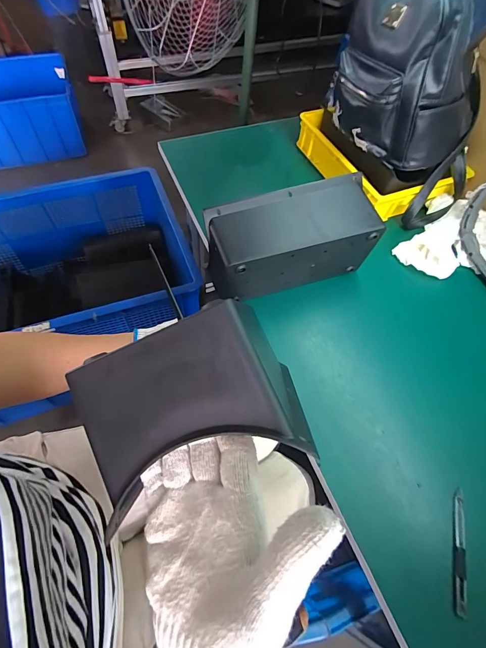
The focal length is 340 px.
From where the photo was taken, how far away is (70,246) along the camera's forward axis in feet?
4.360

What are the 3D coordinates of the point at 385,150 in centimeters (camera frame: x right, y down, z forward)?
(28.1, -34.6, 66.8)

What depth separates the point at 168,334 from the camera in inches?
9.19

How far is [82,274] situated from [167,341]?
1062 mm

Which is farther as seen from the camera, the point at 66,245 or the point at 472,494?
the point at 66,245

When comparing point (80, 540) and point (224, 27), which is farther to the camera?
point (224, 27)

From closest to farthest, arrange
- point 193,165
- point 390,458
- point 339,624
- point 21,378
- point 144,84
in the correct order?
point 21,378 < point 390,458 < point 339,624 < point 193,165 < point 144,84

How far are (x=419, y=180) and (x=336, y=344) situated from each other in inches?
15.46

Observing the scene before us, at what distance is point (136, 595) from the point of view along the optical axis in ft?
1.415

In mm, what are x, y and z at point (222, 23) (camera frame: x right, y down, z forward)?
(-67, -971, 1043)

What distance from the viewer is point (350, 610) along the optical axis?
0.782 metres

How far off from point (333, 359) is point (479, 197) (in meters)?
0.437

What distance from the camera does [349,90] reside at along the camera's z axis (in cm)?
64.4

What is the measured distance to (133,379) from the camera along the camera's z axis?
240 millimetres

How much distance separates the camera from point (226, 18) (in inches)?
39.83

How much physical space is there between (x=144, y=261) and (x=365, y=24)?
0.905m

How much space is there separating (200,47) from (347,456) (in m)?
1.383

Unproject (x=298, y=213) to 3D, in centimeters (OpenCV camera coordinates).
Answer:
(9.1, -18.3, 56.0)

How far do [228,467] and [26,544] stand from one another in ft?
0.453

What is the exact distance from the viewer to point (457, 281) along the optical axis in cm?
70.1

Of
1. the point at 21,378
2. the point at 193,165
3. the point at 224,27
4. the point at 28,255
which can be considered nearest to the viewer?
the point at 21,378

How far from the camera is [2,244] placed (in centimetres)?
123.1
